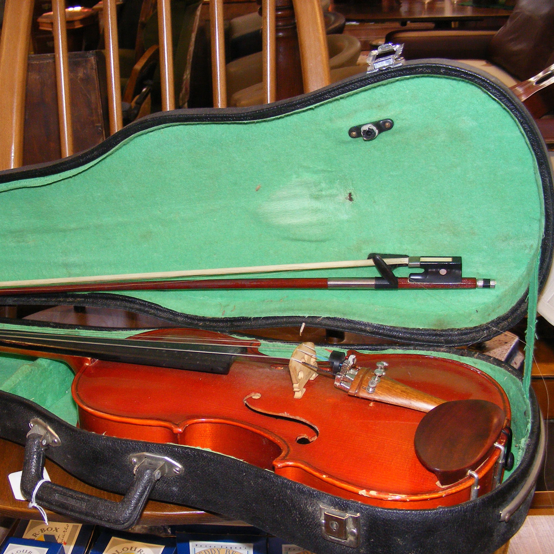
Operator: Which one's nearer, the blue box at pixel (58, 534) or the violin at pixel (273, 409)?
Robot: The violin.
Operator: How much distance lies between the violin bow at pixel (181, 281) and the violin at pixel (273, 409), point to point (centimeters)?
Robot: Roughly 19.3 centimeters.
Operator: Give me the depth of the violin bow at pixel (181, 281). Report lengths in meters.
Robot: Roughly 0.852 meters.
